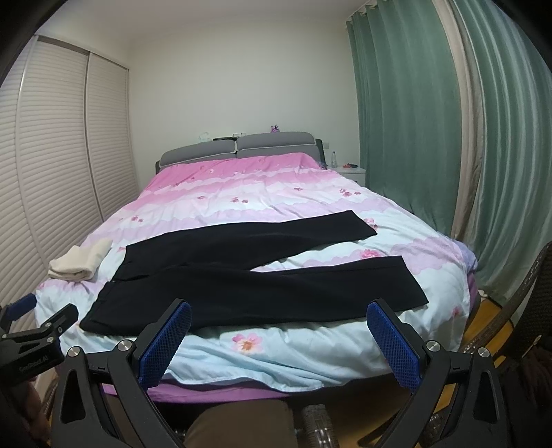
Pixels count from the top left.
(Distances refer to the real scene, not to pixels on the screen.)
the spot at pixel 378,185 to the spot at pixel 428,188 straight line = 2.5 feet.
the spot at pixel 402,276 observed depth = 1.7 feet.
3D dist the spot at pixel 402,276 to the spot at pixel 271,98 = 8.1 feet.
depth difference (the spot at pixel 225,63 farther than the spot at pixel 428,188) = 1.4 feet.
depth order the spot at pixel 433,299 vs the spot at pixel 378,185 - farther = The spot at pixel 378,185.
